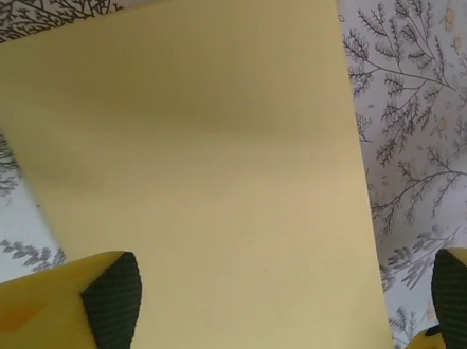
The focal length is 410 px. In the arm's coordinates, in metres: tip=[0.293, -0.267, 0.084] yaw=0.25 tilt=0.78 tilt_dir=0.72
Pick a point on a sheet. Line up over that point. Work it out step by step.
Sheet: pixel (191, 169)
Where the gripper would land: (170, 206)
Gap right in the image ≈ 0.007 m
Gap up in the image ≈ 0.011 m
Image right, in the arm's axes = (cos(yaw), sin(yaw)) = (cos(0.25), sin(0.25)) = (0.969, 0.247)
Image up, in the arm's axes = (-sin(yaw), cos(yaw)) = (-0.247, 0.969)
Move = gap right × image right + gap up × image up = 0.007 × (0.969, 0.247) + 0.011 × (-0.247, 0.969) = (0.004, 0.012) m
New position = tip + move = (0.293, -0.267) + (0.004, 0.012) = (0.297, -0.255) m
Length of the move = √(0.004² + 0.012²) = 0.013 m
Already lined up (within 0.02 m)? 0.013 < 0.02, so yes
